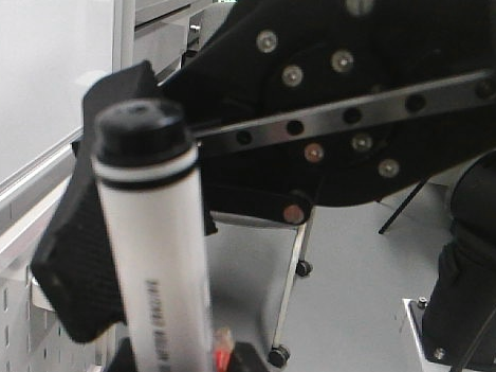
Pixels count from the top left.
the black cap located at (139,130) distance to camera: 3 in
